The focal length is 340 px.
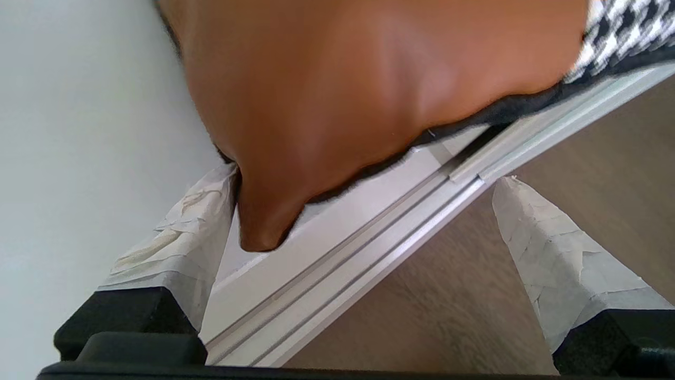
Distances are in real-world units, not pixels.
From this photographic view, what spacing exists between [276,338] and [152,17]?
19.99 inches

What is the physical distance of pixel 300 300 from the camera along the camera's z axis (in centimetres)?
60.6

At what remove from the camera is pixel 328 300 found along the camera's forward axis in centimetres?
62.0

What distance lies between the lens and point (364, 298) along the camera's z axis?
0.703 meters

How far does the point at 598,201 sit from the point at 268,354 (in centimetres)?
101.4

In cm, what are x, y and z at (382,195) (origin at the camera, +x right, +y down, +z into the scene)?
(9.6, 0.1, 72.5)

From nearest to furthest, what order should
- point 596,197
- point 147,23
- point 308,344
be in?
point 147,23
point 308,344
point 596,197

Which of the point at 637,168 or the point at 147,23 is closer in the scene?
the point at 147,23

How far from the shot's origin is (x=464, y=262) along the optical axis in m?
0.795

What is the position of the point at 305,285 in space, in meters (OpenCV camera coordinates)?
(-0.057, 0.162, 0.616)

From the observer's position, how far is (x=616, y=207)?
1.019 metres

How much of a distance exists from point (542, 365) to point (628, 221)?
570 millimetres

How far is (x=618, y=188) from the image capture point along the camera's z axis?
3.446 ft

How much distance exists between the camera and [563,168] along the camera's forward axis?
3.331ft

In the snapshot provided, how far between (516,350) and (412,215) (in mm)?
375

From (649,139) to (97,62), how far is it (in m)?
1.498

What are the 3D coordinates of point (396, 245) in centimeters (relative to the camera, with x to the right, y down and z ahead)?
(12.0, 10.2, 69.6)

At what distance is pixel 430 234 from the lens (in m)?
0.725

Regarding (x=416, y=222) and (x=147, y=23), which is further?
(x=416, y=222)

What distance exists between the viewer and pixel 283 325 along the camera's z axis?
1.918ft

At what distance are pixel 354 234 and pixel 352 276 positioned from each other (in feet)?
0.270

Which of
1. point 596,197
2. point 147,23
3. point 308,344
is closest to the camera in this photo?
point 147,23

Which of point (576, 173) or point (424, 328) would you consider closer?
point (424, 328)
